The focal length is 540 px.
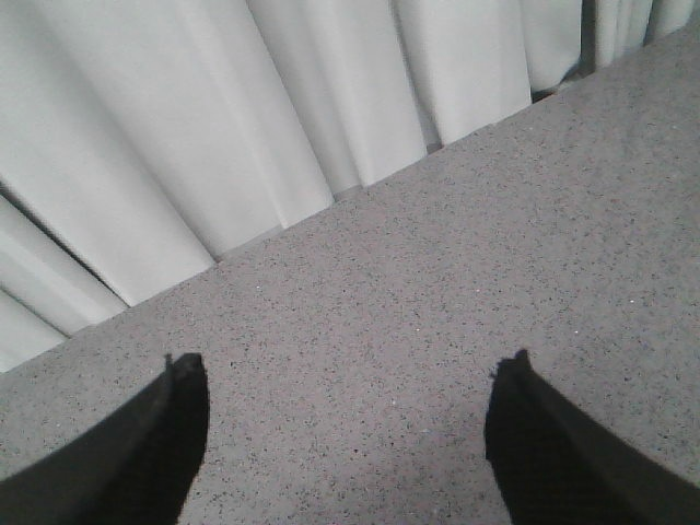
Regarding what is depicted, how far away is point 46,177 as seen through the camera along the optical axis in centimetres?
46.4

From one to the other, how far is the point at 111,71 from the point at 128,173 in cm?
9.1

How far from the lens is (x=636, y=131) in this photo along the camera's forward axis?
24.57 inches

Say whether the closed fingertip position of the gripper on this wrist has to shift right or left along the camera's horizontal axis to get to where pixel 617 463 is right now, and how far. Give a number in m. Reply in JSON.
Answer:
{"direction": "right", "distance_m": 0.038}

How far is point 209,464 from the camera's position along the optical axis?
0.477 meters

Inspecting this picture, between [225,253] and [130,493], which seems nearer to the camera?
[130,493]

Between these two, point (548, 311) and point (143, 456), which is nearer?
point (143, 456)

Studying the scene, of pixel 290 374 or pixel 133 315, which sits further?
pixel 133 315

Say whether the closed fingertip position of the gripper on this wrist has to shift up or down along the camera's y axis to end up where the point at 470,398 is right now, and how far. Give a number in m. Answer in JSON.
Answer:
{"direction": "down", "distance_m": 0.103}

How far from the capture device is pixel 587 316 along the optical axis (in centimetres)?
49.4

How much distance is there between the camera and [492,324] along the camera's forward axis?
1.665ft

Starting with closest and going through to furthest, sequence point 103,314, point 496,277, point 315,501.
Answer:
point 315,501 → point 496,277 → point 103,314

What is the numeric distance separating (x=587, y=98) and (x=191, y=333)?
0.546 m

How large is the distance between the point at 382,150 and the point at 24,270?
383mm

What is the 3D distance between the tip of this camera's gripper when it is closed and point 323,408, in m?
0.391

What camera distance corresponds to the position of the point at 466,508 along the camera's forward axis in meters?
0.415

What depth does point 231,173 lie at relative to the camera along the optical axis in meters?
0.561

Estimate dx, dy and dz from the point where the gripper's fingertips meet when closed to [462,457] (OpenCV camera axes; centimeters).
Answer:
(9.0, 14.2, 32.1)

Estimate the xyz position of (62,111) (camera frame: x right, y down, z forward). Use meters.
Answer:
(-0.234, -0.105, 0.443)

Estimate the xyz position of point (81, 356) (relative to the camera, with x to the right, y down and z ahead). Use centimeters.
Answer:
(-28.6, 12.2, 57.8)

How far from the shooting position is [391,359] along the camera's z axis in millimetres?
505

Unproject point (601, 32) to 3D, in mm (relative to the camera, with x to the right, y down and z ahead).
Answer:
(311, -259, 676)

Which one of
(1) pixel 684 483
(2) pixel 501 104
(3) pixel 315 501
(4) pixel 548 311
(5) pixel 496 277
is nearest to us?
(1) pixel 684 483

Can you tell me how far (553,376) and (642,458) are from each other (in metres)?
0.418

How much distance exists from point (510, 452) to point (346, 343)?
0.428m

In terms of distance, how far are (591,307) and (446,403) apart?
16.2 centimetres

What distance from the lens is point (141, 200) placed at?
1.716ft
